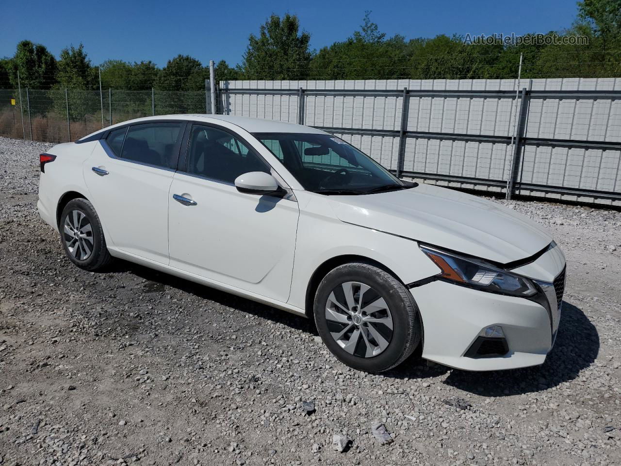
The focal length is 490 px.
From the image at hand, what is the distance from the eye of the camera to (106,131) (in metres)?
4.77

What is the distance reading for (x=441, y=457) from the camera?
2482 mm

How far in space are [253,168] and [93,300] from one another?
6.01 feet

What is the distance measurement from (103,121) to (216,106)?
22.6 feet

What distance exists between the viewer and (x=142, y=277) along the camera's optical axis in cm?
480

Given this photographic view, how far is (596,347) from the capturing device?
148 inches

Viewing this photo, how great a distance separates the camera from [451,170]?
11.8 metres

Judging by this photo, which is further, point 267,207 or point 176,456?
point 267,207

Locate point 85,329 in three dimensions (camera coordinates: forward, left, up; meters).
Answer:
(3.66, 1.67, -0.71)

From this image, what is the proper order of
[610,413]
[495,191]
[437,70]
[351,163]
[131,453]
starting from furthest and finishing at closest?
[437,70], [495,191], [351,163], [610,413], [131,453]

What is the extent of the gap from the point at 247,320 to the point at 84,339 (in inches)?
47.2

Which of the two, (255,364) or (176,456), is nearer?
(176,456)

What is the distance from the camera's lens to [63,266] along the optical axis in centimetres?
499

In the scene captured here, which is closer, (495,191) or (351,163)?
(351,163)

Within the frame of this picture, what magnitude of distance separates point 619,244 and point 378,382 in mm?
5718

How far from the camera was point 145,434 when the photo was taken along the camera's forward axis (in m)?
2.53

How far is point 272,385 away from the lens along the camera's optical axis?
10.1 ft

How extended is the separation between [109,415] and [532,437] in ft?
7.50

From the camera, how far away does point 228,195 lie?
3652mm

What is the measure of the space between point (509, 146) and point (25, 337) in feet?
33.6

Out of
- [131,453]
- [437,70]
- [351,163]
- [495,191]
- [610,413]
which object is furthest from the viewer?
[437,70]

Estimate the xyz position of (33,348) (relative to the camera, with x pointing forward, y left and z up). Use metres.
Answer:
(3.34, 1.87, -0.78)

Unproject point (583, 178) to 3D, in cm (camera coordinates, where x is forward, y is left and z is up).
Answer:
(1031, -571, 114)
